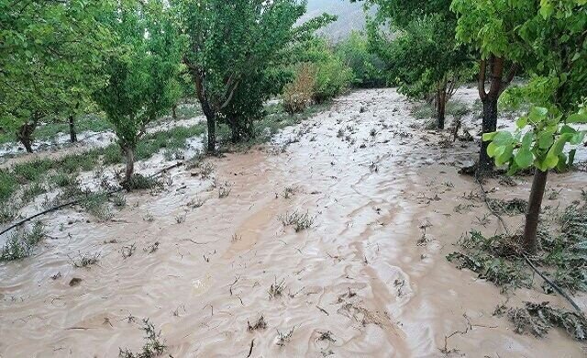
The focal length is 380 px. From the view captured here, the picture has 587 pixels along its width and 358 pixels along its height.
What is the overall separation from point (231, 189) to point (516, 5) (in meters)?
5.85

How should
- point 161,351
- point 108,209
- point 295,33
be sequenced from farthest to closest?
1. point 295,33
2. point 108,209
3. point 161,351

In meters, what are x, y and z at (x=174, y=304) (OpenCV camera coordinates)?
(-1.32, 1.39, 4.20)

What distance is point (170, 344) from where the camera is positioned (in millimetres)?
3520

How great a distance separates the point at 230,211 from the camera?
6770mm

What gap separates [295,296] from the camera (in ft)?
13.4

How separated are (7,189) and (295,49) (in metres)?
8.51

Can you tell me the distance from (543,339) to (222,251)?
377 cm

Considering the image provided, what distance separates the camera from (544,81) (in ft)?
11.6

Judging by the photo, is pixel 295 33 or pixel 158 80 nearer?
pixel 158 80

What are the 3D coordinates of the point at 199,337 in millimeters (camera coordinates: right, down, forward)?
(-893, 1502, 3598)

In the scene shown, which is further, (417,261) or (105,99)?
(105,99)

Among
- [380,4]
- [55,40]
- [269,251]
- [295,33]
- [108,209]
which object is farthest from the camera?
[295,33]

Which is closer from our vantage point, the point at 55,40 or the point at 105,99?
the point at 55,40

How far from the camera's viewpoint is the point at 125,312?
161 inches

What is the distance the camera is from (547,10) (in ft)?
6.27

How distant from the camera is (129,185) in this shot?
8.19m

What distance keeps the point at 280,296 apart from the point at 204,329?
85 cm

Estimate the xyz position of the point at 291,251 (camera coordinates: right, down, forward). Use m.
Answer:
(-0.03, 0.98, 5.10)

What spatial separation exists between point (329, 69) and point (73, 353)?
22.0 m

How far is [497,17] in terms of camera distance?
4.02 meters

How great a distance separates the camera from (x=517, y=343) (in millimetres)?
3162

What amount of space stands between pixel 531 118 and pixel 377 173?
7010mm
